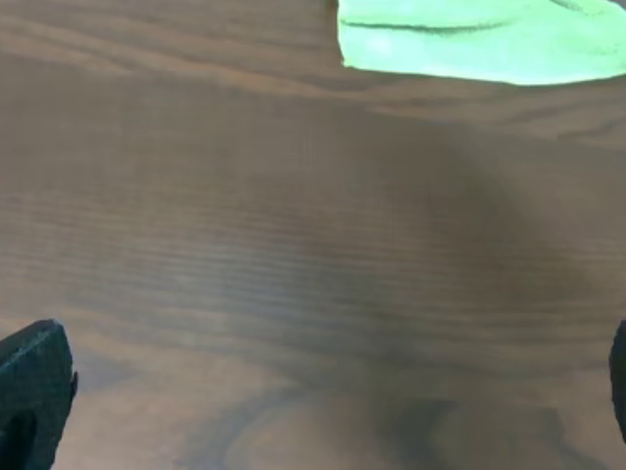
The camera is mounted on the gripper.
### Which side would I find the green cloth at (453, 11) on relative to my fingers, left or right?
right

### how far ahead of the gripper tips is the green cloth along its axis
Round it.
14 in

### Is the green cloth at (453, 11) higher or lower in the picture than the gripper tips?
higher

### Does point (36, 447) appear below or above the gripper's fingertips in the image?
below

